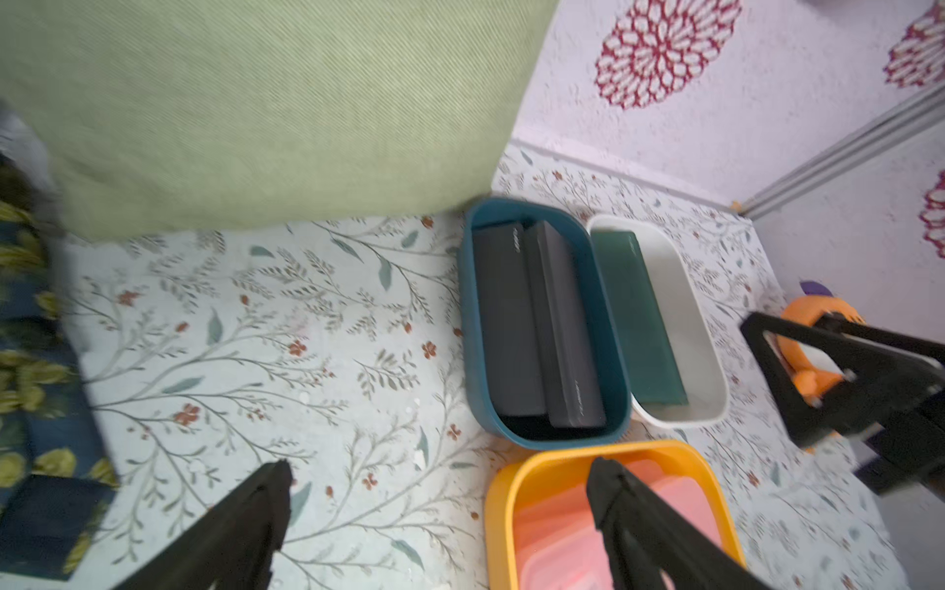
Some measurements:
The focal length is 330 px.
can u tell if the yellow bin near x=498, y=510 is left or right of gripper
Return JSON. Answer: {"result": "right"}
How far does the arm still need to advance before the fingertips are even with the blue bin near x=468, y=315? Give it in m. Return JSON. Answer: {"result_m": 0.212}
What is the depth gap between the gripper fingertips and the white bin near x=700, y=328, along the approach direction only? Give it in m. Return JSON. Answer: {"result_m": 0.283}
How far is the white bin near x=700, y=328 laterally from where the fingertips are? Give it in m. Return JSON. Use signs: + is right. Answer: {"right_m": 0.311}
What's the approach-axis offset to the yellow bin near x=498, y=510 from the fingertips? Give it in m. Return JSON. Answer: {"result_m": 0.098}
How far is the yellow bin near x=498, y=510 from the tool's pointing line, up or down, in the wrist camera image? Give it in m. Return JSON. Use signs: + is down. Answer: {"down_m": 0.175}
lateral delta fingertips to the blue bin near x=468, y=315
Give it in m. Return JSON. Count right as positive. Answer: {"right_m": 0.018}
